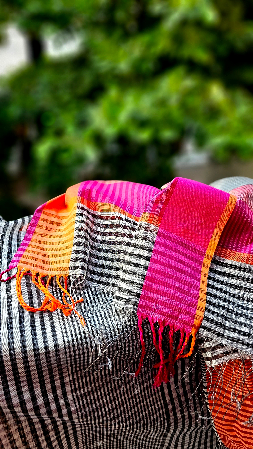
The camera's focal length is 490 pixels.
the pink tassel at (142,345) z distance from camera - 64 centimetres
camera-to-red tassel at (162,365) distance - 64 centimetres
the spot at (234,269) / the red tassel at (162,365) distance - 17 centimetres
camera-to-spot at (218,276) distance - 68 centimetres
dist the spot at (169,365) to the pink tassel at (142,345) - 5 centimetres
lens-to-spot at (234,269) distance - 69 centimetres
line length the spot at (143,253) to the spot at (218,276) - 11 centimetres
